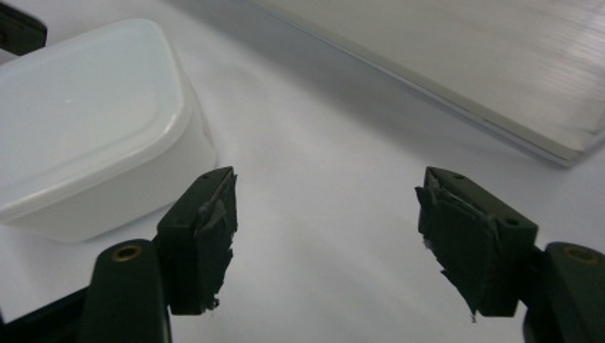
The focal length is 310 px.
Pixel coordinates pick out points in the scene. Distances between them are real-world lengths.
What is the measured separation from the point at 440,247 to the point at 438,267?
9.0cm

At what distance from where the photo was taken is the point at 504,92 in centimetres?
19.7

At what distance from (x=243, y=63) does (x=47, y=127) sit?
14.6 centimetres

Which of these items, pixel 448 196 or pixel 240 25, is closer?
pixel 448 196

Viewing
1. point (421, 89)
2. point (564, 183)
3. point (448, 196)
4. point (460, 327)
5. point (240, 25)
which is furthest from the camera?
point (240, 25)

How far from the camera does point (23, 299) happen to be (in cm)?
18.6

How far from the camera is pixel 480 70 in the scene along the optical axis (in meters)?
0.208

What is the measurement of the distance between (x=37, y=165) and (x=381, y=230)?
182 mm

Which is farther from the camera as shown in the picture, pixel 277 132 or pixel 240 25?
pixel 240 25

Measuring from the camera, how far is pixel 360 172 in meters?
0.200

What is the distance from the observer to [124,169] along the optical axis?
150 millimetres

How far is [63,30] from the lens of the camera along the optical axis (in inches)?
12.21

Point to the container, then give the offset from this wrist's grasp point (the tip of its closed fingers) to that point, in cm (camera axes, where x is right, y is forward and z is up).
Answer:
[92, 120], offset (-11.8, 4.7, 3.3)

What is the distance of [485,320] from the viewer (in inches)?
6.01

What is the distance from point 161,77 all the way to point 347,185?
12.4cm

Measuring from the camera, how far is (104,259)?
6.4 cm

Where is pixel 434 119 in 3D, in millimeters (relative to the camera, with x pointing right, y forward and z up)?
(91, 212, 35)

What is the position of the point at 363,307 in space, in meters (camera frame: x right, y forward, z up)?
(0.032, 0.163, -0.072)
